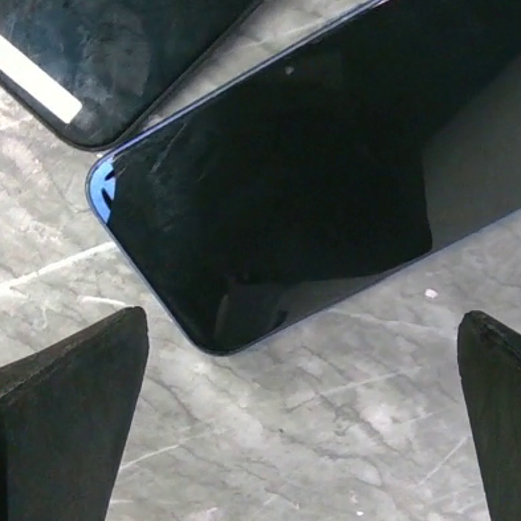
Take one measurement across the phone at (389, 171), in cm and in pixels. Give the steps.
Physical size ~ 7.1 cm
Edges: (318, 33), (431, 251)
Size in the image = sqrt((431 - 318)**2 + (251 - 33)**2) = 246 px
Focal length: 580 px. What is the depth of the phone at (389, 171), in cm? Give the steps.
Depth = focal length * physical size / size in the image = 580 * 7.1 / 246 = 16.7 cm
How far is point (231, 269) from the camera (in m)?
0.171
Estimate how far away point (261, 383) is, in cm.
19.3
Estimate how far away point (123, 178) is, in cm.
15.7
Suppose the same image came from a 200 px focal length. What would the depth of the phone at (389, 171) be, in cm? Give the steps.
Depth = focal length * physical size / size in the image = 200 * 7.1 / 246 = 5.8 cm
